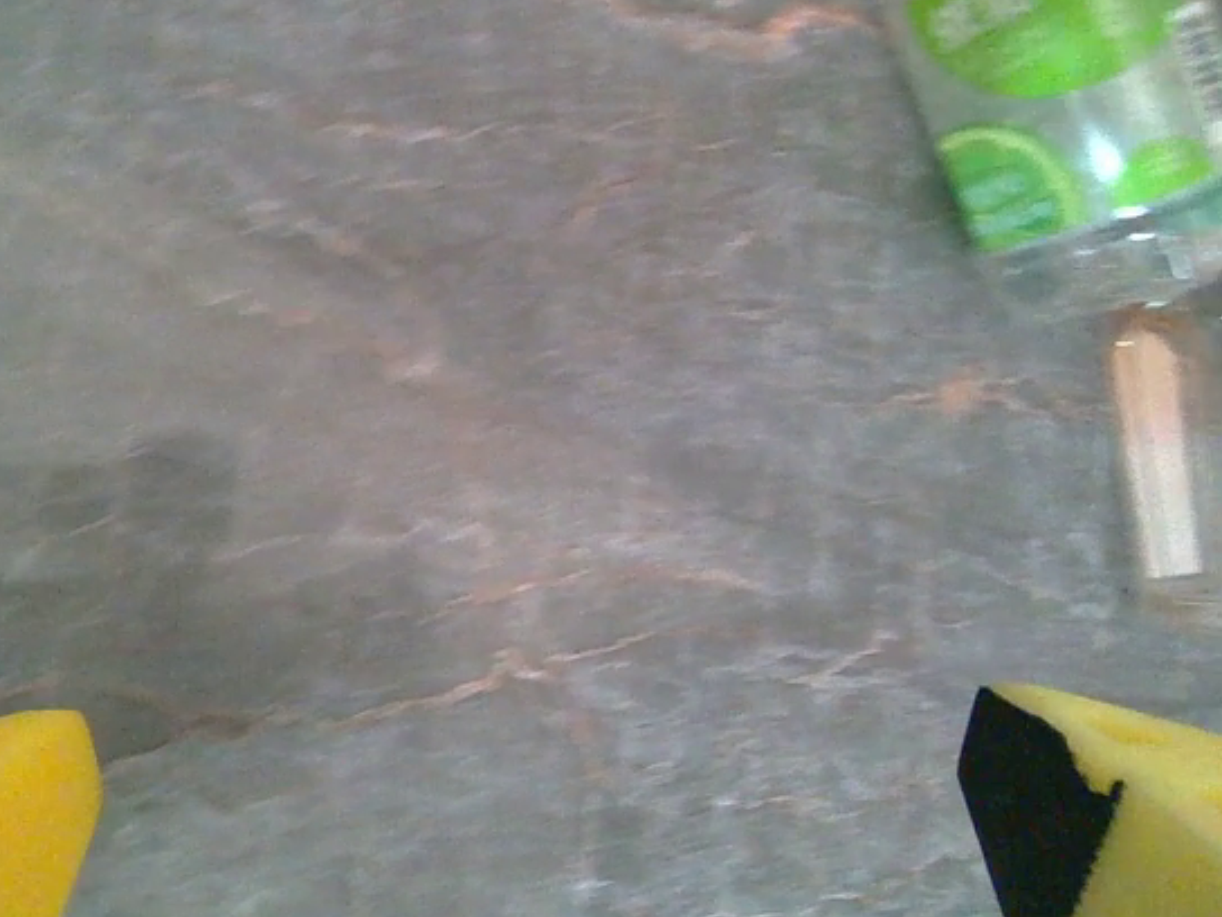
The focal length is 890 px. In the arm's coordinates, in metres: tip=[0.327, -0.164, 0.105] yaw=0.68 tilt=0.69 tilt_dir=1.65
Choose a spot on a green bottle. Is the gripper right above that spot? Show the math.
Green bottle: pixel (1070, 55)
Spot straight below the gripper: (335, 624)
Error right in the picture ≈ 0.162 m
Error up in the picture ≈ 0.127 m
Picture right, in the arm's axes = (cos(yaw), sin(yaw)) = (cos(0.68), sin(0.68)) = (0.778, 0.629)
Picture up, in the arm's axes = (-sin(yaw), cos(yaw)) = (-0.629, 0.778)
Move = error right * picture right + error up * picture up = 0.162 * (0.778, 0.629) + 0.127 * (-0.629, 0.778) = (0.046, 0.201) m
New position = tip + move = (0.327, -0.164) + (0.046, 0.201) = (0.373, 0.037) m
Length of the move = sqrt(0.046^2 + 0.201^2) = 0.206 m
Lined up (within 0.02 m)? 0.206 >= 0.02, so no
